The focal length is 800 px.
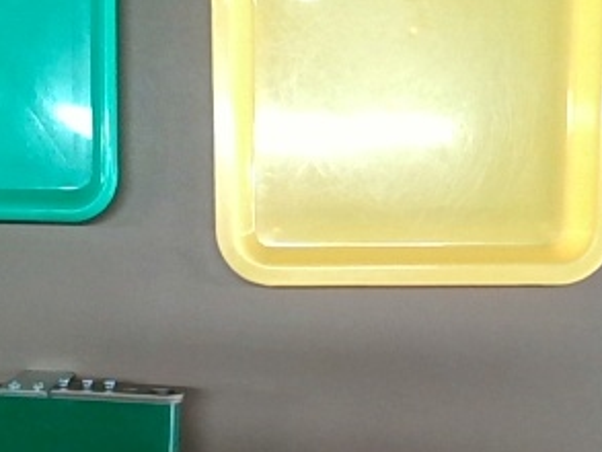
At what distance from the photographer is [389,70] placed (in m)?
0.550

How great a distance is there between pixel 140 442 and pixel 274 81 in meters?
0.254

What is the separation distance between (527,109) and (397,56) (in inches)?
3.73

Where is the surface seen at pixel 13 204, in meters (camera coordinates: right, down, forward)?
(-0.192, -0.014, 0.534)

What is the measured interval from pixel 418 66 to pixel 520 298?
0.173m

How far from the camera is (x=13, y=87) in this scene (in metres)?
0.547

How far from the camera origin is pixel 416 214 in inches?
21.73

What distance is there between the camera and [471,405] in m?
0.554

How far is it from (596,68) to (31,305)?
414 mm

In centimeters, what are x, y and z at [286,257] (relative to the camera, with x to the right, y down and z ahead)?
(-1.0, 2.2, 53.9)

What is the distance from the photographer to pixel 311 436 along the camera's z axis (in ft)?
1.812

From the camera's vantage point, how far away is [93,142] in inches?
21.53

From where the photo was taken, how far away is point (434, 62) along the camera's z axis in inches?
21.68

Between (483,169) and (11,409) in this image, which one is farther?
(483,169)

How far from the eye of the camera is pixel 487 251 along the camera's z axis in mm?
548

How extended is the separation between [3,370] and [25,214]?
114 millimetres

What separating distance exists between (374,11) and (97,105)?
19.5 centimetres

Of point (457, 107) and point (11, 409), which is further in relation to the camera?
point (457, 107)

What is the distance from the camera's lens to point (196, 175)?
54.9cm

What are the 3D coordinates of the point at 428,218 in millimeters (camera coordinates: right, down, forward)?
(87, -4, 552)
